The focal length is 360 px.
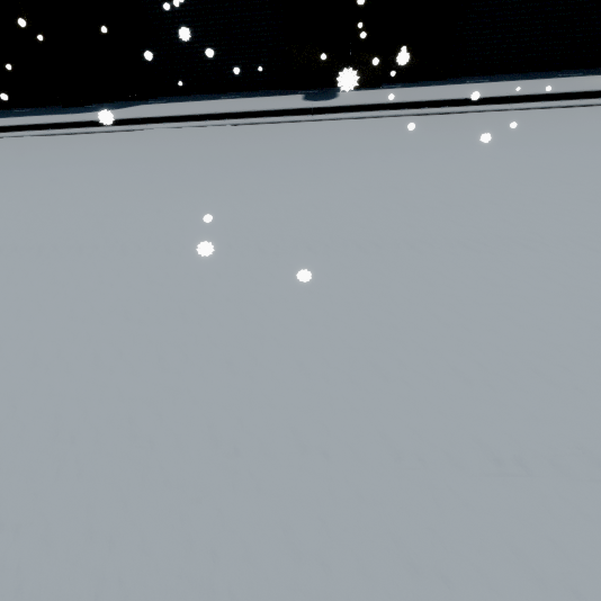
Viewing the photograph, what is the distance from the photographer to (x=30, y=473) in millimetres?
2471

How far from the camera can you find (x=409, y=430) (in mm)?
2661

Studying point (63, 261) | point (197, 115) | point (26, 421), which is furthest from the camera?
point (197, 115)

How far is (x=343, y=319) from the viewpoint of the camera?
3600 mm

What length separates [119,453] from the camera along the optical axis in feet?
8.49

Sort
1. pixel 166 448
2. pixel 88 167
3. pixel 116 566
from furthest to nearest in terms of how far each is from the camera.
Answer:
1. pixel 88 167
2. pixel 166 448
3. pixel 116 566

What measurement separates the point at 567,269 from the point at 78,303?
5.43 meters

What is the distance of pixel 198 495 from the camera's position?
2.35m

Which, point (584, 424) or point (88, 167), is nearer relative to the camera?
point (584, 424)

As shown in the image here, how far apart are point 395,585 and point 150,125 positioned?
1149 cm

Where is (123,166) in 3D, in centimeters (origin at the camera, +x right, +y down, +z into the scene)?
(-390, -295, 760)

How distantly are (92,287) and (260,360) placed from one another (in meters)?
2.43

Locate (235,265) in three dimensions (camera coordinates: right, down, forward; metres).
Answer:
(-0.81, -0.44, 4.41)

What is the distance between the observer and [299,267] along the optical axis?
432cm

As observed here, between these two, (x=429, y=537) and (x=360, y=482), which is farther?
(x=360, y=482)

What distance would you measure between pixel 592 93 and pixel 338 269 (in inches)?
382

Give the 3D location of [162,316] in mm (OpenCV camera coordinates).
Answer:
(-1458, 168, 3711)

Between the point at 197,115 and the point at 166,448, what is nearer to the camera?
the point at 166,448

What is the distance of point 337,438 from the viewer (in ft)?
8.63

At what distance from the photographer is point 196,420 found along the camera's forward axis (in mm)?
2778

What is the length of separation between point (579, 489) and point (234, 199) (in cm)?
537

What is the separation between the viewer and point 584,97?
9341 mm

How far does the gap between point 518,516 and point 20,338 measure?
445cm
